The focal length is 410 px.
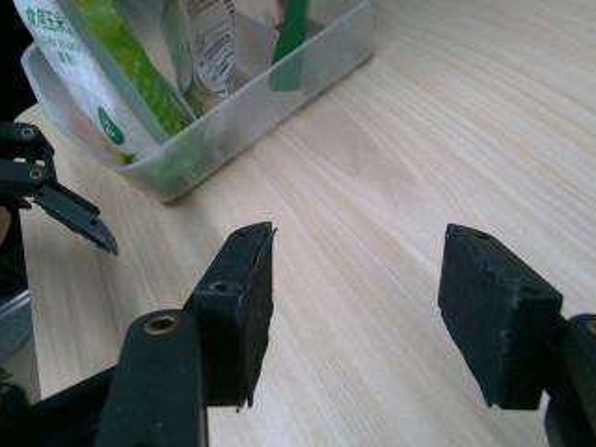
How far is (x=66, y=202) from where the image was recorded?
194 mm

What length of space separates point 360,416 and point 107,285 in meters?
0.194

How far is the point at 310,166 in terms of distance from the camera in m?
0.285

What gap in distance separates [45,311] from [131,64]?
0.590 feet

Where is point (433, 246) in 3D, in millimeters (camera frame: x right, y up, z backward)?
(75, -13, -221)

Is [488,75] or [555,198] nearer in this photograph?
[555,198]

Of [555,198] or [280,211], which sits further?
[280,211]

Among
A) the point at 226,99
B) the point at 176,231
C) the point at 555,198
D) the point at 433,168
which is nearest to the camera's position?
the point at 555,198

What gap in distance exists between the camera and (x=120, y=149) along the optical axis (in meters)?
0.275

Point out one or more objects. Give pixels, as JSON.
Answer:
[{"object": "clear plastic bin", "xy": [231, 127]}]

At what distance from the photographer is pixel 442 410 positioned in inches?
6.97

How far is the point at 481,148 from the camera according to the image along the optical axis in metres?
0.247

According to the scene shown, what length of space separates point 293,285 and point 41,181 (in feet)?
0.448

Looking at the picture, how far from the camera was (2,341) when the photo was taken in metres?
1.175

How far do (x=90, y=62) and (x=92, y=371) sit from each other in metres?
0.187

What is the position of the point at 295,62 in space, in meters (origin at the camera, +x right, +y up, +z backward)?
(-0.002, 0.112, -0.281)

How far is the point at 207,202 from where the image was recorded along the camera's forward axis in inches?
11.79

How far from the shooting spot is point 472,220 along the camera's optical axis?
22.2cm
